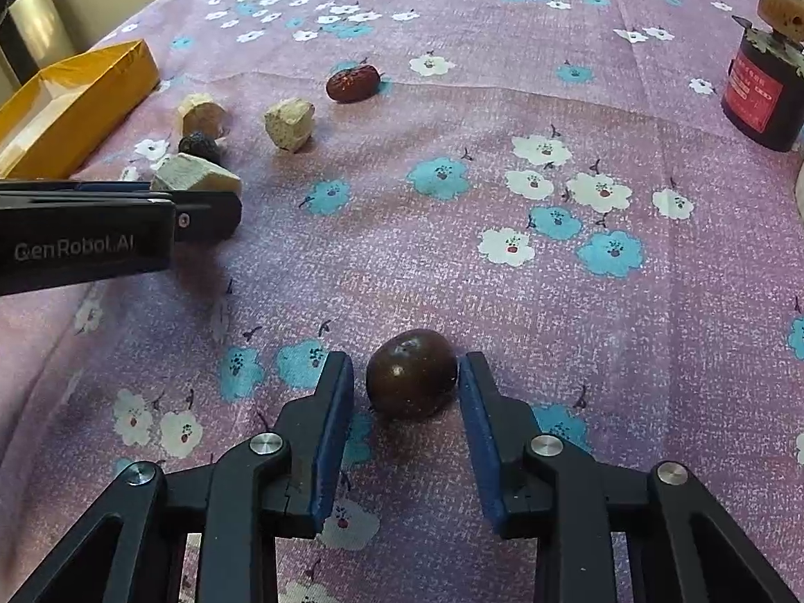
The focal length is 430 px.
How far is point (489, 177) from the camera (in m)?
0.175
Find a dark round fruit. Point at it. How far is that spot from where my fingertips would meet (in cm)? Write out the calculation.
Where the fingertips would meet: pixel (403, 371), depth ≈ 12.9 cm
Dark round fruit: pixel (411, 373), depth ≈ 11.1 cm
Ahead = object depth - fingertip depth = 11.1 - 12.9 = -1.8 cm
Right of the fingertips ≈ 0.2 cm
Down from the fingertips ≈ -0.4 cm
Total distance = √(ahead² + right² + down²) = √((-1.8)² + 0.2² + (-0.4)²) = 1.9 cm
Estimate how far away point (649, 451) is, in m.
0.101
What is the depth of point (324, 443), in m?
0.082
